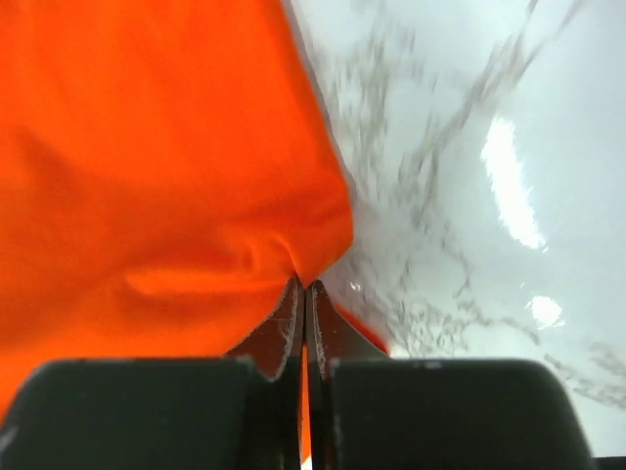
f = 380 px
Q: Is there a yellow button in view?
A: nope
Q: Find the cloth and give the pixel.
A: (156,176)
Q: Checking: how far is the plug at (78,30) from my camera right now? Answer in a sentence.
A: There isn't a plug in this view.
